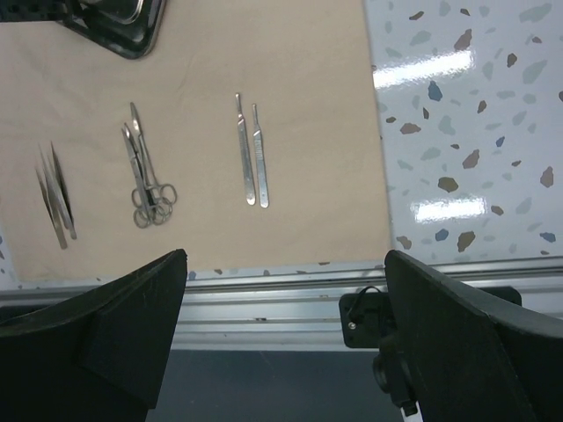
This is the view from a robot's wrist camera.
- Is the slim silver instrument at 259,149 less than 20 cm from the gripper's fingertips?
- no
